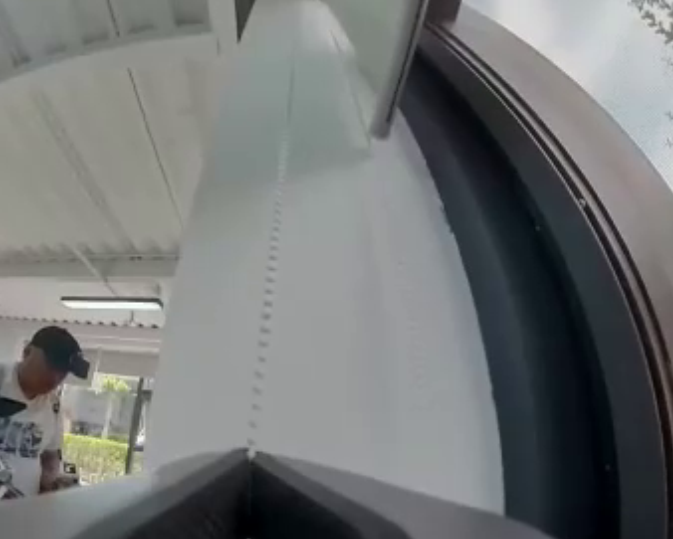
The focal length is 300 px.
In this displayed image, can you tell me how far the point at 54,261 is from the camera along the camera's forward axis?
2207mm

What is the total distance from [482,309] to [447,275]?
38 mm

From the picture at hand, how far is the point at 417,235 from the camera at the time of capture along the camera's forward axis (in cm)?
25.9

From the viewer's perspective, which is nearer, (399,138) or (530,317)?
(530,317)

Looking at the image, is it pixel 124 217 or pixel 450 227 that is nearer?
pixel 450 227

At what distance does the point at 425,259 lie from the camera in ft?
0.81

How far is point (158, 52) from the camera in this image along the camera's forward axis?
1040 millimetres

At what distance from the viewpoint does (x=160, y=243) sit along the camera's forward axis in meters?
2.31

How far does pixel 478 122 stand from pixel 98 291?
337.9cm

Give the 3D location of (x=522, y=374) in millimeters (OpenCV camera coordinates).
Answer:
(127, 65, 188)

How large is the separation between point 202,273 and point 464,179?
244 mm

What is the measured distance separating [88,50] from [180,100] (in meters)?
0.54

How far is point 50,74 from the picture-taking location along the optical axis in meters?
0.92

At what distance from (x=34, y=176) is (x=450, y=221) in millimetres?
2628

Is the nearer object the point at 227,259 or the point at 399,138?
the point at 227,259

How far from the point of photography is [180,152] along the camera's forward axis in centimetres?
165.8

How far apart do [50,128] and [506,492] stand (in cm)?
239.2

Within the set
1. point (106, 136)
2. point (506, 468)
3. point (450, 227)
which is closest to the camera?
point (506, 468)

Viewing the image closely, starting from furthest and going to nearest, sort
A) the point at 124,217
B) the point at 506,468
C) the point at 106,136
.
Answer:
the point at 124,217, the point at 106,136, the point at 506,468

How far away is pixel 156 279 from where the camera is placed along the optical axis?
97.06 inches

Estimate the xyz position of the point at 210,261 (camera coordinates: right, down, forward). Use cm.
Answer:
(-9.2, -0.8, 20.7)

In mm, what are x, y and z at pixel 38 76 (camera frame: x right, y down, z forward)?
(-1347, -1043, 899)

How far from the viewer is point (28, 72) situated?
2.815ft
